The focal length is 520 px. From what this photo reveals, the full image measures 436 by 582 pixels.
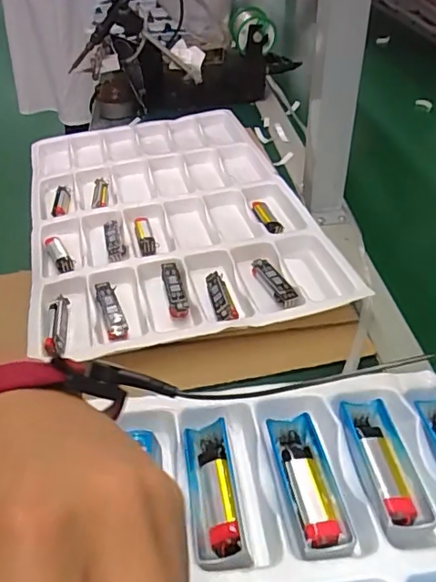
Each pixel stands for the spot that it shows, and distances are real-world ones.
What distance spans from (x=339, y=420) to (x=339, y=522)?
63mm

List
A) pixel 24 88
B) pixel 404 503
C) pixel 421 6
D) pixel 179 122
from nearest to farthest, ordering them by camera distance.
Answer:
pixel 404 503
pixel 179 122
pixel 421 6
pixel 24 88

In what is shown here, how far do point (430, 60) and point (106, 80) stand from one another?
709 millimetres

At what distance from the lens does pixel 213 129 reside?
79.3 cm

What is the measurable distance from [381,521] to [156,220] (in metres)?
0.422

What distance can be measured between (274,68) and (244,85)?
0.210 ft

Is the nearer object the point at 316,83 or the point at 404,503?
the point at 404,503

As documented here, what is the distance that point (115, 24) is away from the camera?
0.761m

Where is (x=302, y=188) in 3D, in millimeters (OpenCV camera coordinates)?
(111, -137, 691)

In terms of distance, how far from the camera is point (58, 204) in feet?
2.094

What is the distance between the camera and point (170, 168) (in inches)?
27.95

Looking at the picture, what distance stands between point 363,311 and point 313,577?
0.912 ft

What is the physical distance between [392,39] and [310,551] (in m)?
1.184

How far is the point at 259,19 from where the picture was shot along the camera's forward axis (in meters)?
0.825

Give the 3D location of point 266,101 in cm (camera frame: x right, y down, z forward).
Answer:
(8.7, -34.5, 92.5)

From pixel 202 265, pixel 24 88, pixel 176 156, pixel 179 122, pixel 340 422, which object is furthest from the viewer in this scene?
pixel 24 88

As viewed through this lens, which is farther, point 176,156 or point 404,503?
point 176,156

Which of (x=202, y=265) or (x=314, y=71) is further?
(x=314, y=71)

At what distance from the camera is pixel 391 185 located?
108.3cm

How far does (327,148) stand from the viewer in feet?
2.809

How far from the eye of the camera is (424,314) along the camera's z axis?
100.7cm

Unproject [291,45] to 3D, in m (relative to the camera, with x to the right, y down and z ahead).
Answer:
(0.145, -0.487, 1.006)

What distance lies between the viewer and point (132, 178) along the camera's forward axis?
70.7 cm
